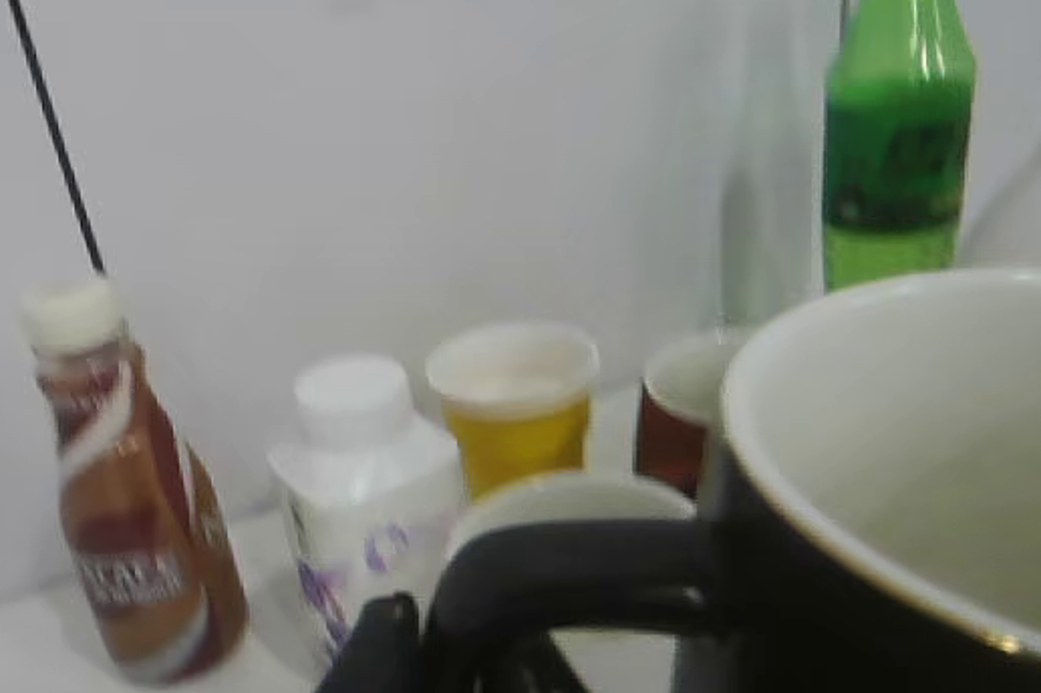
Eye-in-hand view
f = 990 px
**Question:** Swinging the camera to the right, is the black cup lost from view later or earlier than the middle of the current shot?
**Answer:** Later

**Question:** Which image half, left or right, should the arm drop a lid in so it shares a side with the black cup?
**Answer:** Right

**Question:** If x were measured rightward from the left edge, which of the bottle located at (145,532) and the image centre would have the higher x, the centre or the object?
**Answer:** The centre

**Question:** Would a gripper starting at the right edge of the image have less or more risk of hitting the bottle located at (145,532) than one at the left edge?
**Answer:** Less

